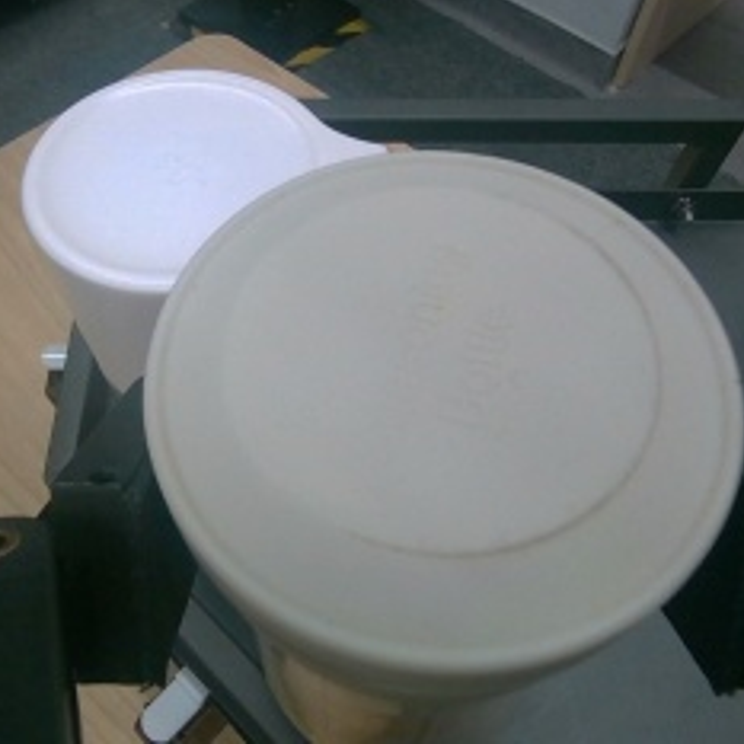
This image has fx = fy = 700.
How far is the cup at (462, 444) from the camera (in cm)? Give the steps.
Physical span ≈ 5.9 cm
Opposite edges: (295, 180), (591, 649)
Span in the image = sqrt((591 - 295)^2 + (649 - 180)^2) = 555 px
Depth = focal length * physical span / span in the image = 700 * 5.9 / 555 = 7.4 cm
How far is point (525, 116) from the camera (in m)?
0.243
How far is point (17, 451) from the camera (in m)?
0.359
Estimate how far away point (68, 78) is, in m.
1.503
